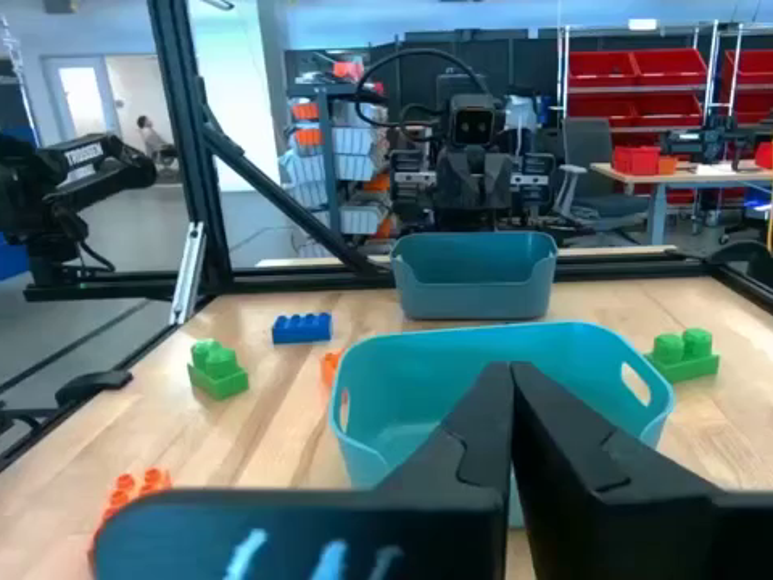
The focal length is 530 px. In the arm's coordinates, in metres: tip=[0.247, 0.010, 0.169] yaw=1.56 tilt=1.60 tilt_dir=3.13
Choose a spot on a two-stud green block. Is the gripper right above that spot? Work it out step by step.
Two-stud green block: pixel (682, 356)
Going straight down, the gripper lands: below the picture
Error right in the picture ≈ 0.185 m
Error up in the picture ≈ 0.329 m
Picture right, in the arm's axes = (cos(yaw), sin(yaw)) = (cos(1.56), sin(1.56)) = (0.011, 1.000)
Picture up, in the arm's axes = (-sin(yaw), cos(yaw)) = (-1.000, 0.011)
Move = error right × picture right + error up × picture up = 0.185 × (0.011, 1.000) + 0.329 × (-1.000, 0.011) = (-0.327, 0.189) m
Goal = tip + move = (0.247, 0.010) + (-0.327, 0.189) = (-0.080, 0.199) m
Length of the move = √((-0.327)² + 0.189²) = 0.378 m
Lined up (within 0.02 m)? 0.378 ≥ 0.02, so no
